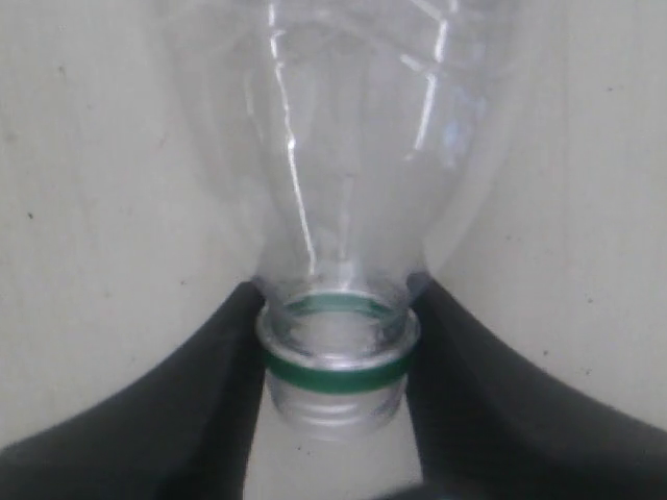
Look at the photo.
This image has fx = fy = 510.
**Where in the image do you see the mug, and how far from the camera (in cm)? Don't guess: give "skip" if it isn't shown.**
skip

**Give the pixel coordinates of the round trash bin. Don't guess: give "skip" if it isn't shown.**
skip

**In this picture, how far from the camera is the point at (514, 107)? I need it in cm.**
11.1 cm from the camera.

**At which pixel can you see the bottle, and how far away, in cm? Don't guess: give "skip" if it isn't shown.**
(344, 155), 11.6 cm

